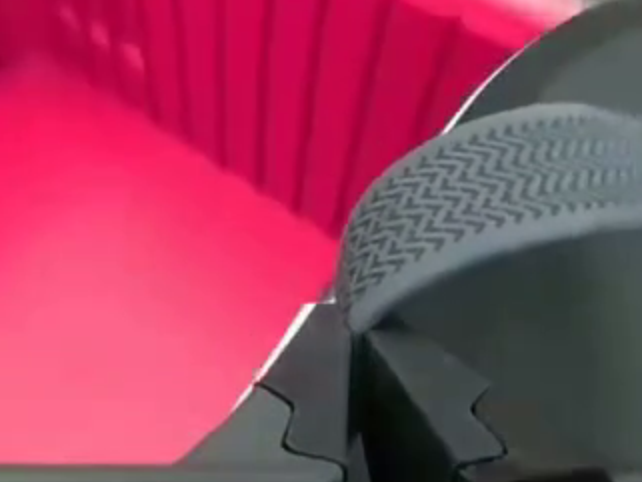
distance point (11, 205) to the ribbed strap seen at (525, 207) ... 38 centimeters.
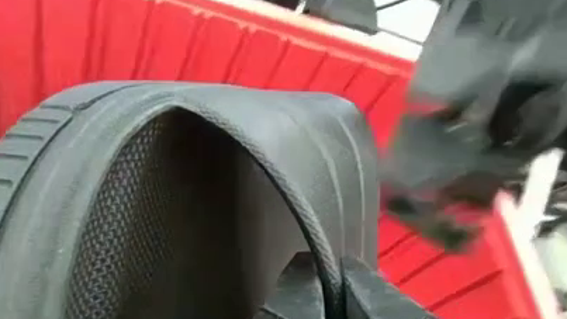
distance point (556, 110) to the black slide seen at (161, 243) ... 18 centimeters.
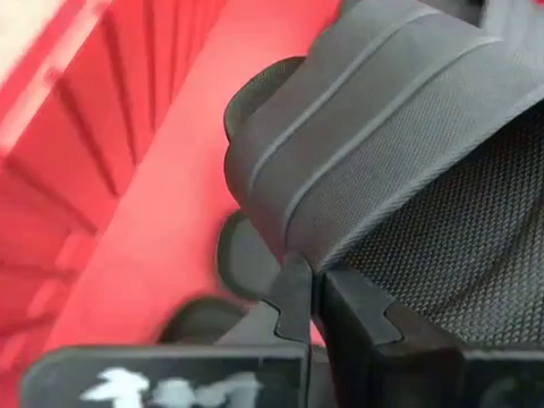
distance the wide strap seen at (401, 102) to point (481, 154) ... 4 centimeters.
